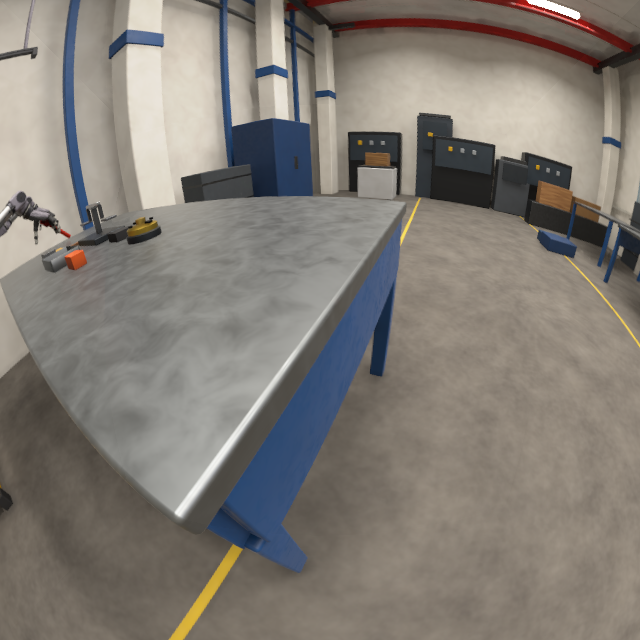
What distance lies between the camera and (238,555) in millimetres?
667

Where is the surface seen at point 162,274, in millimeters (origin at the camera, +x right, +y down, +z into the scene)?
(-301, -87, 461)

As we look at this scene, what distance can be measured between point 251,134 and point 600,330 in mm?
4481

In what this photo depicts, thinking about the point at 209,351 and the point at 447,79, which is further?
the point at 447,79

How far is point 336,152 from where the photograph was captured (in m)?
6.164

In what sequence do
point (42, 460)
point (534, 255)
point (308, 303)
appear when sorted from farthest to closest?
point (534, 255) → point (42, 460) → point (308, 303)

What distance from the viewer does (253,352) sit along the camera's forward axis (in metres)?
0.269

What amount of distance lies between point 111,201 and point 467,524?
379.9 cm

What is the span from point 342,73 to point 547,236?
6460 millimetres

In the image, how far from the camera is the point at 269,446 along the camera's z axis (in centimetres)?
26.1

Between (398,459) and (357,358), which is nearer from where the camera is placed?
(357,358)

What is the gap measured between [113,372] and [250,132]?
377.5 cm

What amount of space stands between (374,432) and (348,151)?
23.535 feet

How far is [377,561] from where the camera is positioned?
2.128 ft

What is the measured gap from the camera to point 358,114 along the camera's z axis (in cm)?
586.2

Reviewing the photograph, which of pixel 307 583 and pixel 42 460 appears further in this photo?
pixel 42 460

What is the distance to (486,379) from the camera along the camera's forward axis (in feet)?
4.246

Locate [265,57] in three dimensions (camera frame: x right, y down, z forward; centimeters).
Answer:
(-90.2, -434.3, 299.5)

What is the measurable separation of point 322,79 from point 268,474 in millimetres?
7482

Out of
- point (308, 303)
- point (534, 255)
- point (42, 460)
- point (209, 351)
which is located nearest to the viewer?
point (209, 351)

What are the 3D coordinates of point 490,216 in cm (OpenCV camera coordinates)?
(369.7, -224.4, 486.4)

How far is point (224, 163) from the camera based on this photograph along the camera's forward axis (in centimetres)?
366.6

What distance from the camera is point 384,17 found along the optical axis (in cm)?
372.8
